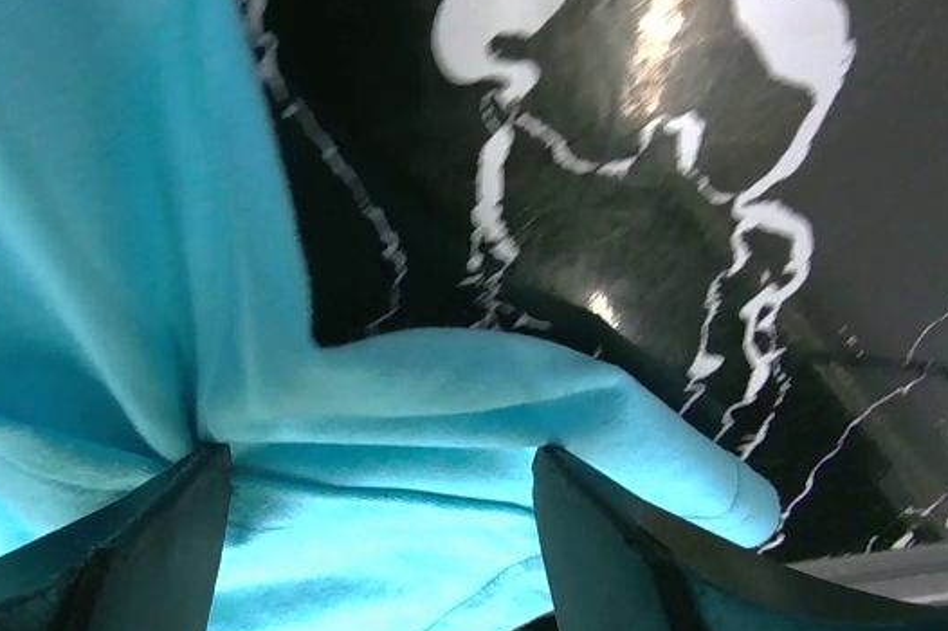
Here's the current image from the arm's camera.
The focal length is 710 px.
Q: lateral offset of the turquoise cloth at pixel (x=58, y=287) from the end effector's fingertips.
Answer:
0.051 meters left.
